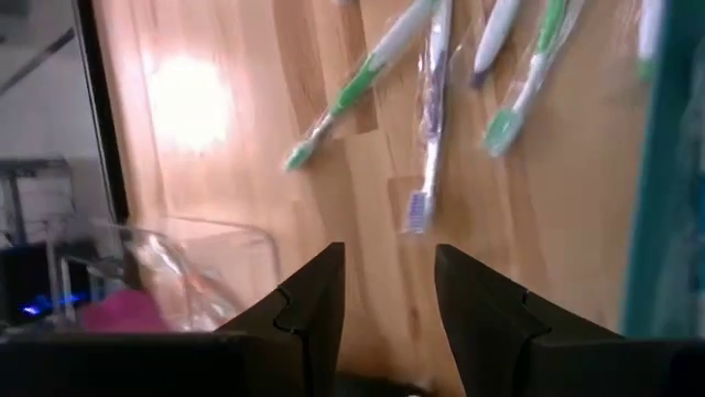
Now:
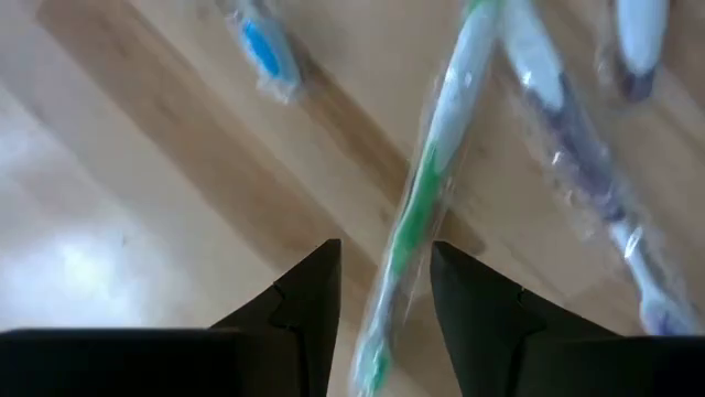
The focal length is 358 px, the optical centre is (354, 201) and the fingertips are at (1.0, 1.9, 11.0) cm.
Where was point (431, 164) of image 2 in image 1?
[369, 62]
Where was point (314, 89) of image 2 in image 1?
[349, 3]
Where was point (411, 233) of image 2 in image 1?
[346, 95]
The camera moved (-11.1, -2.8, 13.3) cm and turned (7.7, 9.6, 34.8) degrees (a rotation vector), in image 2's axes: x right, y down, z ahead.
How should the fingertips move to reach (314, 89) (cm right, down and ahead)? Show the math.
Same point in image 1: (349, 3)
Lens distortion: small
Without the rotation = (349, 3) rotated by (-7.7, -9.6, -34.8) degrees = (197, 107)
Parallax in x = 197 - 314 = -117 px
Pixels from centre = 197 - 354 = -157 px
Depth = (focal length * move right - pixels from centre * move ahead) / parallax = (358 * (-11.1) - (-157) * 13.3) / (-117) = (-3973.8 - (-2088.1)) / (-117) = -1885.7 / (-117) = 16.1 cm
Right of the camera = (x - centre x) * depth / focal length = (314 - 354) * 16.1 / 358 = -1.8 cm
Down from the camera = (y - centre y) * depth / focal length = (89 - 201) * 16.1 / 358 = -5.0 cm
From the fingertips = (right, down, depth) - fingertips = (-1.8, -5.0, 16.1) - (1.0, 1.9, 11.0) = (-2.8, -6.9, 5.1) cm
Between the fingers? no
